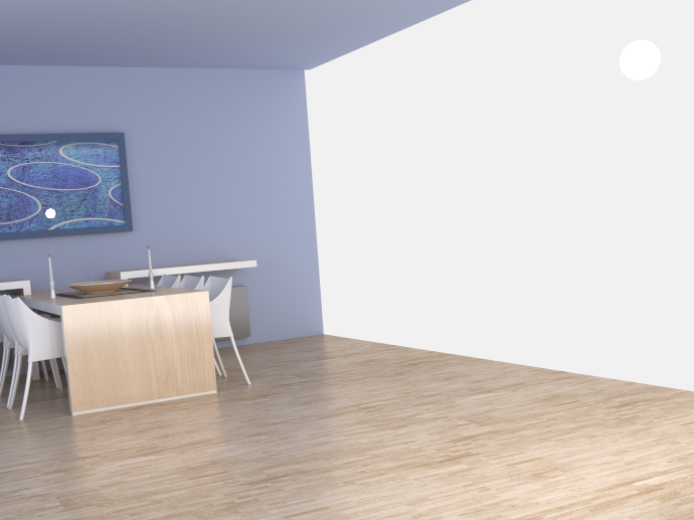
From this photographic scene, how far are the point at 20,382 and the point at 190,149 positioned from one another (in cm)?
271

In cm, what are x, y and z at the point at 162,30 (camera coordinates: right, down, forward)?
(-143, -177, 693)

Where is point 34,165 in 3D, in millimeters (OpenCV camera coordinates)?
(-2734, -827, 7764)

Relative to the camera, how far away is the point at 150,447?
4669 millimetres

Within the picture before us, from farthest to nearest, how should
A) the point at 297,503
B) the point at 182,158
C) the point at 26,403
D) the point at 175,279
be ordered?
the point at 182,158 → the point at 175,279 → the point at 26,403 → the point at 297,503

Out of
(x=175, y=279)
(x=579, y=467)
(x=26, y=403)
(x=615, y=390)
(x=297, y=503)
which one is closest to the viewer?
(x=297, y=503)

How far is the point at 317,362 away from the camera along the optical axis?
7271 millimetres

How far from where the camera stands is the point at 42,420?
5.58m

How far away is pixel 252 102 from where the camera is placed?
29.0 feet

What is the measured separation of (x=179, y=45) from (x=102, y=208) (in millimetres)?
1645

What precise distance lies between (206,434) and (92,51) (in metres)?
3.97

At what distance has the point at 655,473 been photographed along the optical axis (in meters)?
3.64

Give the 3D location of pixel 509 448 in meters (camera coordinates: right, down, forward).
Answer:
(0.76, 0.88, 4.18)

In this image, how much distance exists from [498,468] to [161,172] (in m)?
5.42

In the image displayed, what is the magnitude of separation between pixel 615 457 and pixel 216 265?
4936mm

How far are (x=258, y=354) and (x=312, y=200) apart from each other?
1.91 metres

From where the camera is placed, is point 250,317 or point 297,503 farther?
point 250,317

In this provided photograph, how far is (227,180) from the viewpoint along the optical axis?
28.6 feet

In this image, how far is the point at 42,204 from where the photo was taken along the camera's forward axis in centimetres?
780

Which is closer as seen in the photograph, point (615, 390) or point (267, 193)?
point (615, 390)

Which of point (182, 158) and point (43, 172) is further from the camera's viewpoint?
point (182, 158)

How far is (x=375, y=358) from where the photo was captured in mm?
7276

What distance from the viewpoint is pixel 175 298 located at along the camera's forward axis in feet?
19.8
